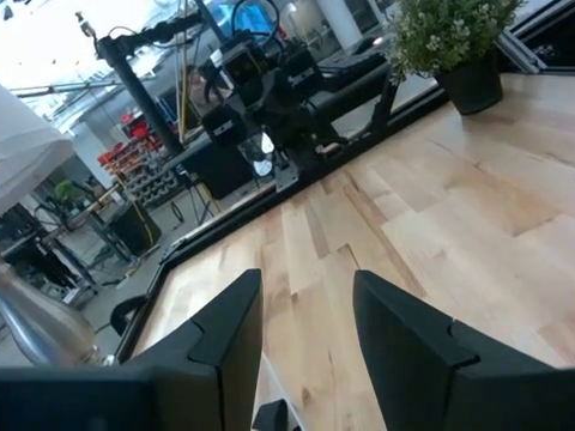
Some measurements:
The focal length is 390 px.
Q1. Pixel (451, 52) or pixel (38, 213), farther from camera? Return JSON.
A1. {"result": "pixel (38, 213)"}

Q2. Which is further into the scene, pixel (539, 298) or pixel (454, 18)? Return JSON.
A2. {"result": "pixel (454, 18)"}

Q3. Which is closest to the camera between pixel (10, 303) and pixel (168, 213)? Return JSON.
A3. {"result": "pixel (10, 303)"}

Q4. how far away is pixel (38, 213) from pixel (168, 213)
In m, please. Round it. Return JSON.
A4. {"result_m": 1.33}

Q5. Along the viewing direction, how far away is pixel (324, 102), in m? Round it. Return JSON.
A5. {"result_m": 1.00}

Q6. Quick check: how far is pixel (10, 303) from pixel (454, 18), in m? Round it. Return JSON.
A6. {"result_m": 0.61}

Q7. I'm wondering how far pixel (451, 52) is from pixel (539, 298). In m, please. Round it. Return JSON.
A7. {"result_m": 0.42}

